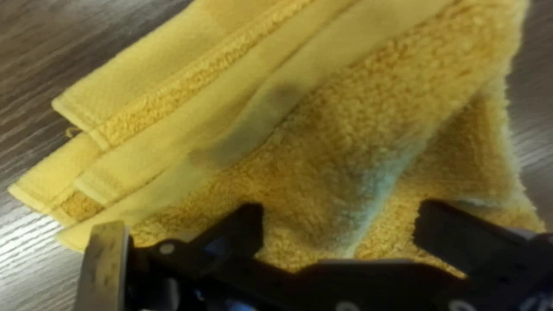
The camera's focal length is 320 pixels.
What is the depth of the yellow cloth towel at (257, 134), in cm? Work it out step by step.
True size ≈ 16.7 cm
Endpoints: (79, 134), (508, 134)
Apparent size = 508 − 79 = 429 px
Distance from the camera = focal length × true size / apparent size = 320 × 16.7 / 429 = 12.5 cm
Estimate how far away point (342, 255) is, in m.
0.142
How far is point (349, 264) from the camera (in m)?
0.094
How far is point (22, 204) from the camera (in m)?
0.141
